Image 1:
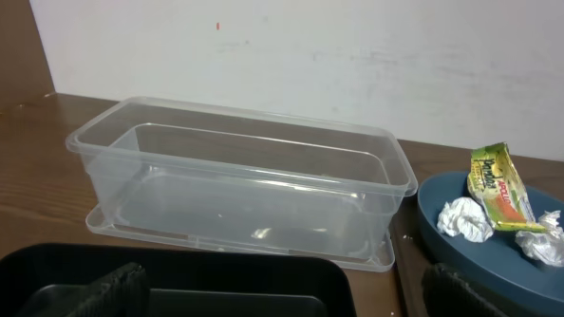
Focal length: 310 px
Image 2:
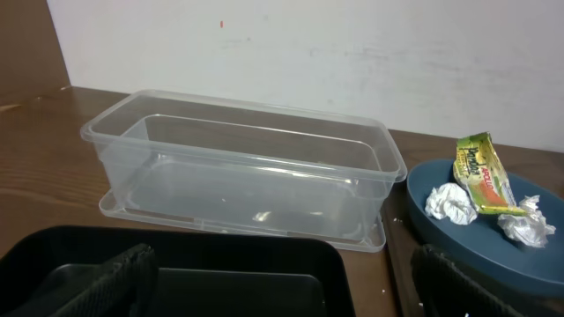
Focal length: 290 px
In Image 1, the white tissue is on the right.
